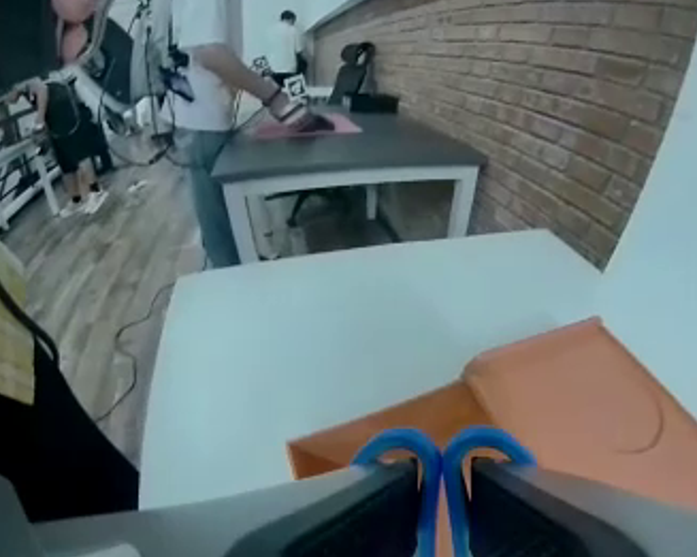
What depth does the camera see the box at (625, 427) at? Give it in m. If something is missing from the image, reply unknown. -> 0.143
